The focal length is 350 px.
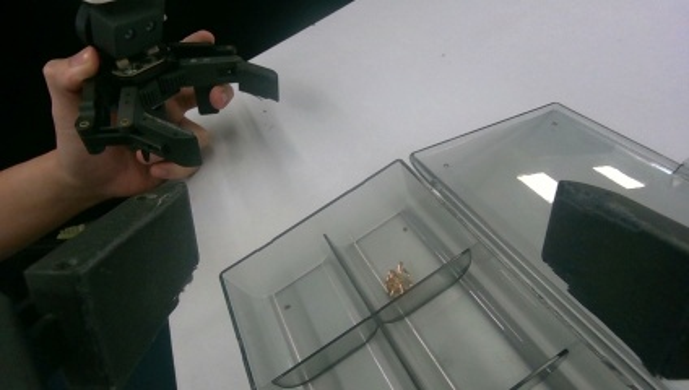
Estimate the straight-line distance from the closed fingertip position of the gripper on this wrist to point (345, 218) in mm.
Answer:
101

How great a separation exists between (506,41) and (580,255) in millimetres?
292

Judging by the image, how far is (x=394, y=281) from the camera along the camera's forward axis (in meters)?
0.20

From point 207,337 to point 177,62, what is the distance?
0.683 feet

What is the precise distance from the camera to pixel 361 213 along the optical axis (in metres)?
0.22

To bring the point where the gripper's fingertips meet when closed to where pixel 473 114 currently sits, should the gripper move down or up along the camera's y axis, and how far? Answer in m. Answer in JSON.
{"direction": "up", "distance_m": 0.068}

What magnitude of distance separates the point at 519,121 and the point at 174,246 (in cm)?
24.5

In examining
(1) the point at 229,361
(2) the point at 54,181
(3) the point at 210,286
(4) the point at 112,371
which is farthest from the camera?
(2) the point at 54,181

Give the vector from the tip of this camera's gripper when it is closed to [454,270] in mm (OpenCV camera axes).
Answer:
(49, 33, 72)

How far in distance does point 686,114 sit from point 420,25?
0.24 m

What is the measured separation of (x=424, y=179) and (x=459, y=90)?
5.35 inches

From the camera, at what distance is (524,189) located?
0.22 metres

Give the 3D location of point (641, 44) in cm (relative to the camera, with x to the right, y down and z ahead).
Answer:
(22.0, -11.1, 25.9)

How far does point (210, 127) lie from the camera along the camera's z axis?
377 mm

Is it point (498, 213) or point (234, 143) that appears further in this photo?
point (234, 143)

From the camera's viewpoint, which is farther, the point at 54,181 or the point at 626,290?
the point at 54,181

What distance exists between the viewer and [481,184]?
0.751 ft

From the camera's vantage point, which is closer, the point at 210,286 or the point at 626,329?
the point at 626,329

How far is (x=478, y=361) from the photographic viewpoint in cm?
16.8

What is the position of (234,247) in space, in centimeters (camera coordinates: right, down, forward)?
(-8.1, 4.0, 26.3)

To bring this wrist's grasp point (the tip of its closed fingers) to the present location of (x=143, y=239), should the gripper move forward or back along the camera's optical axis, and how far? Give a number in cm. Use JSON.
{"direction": "back", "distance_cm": 4.3}

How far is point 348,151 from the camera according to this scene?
287 mm

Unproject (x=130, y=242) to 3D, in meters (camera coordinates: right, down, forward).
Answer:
(-0.040, 0.009, 0.065)

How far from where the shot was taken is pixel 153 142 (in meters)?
0.21

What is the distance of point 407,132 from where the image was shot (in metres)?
0.28

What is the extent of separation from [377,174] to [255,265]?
86mm

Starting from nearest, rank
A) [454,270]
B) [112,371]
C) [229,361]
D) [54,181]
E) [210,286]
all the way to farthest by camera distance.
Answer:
[112,371]
[454,270]
[229,361]
[210,286]
[54,181]
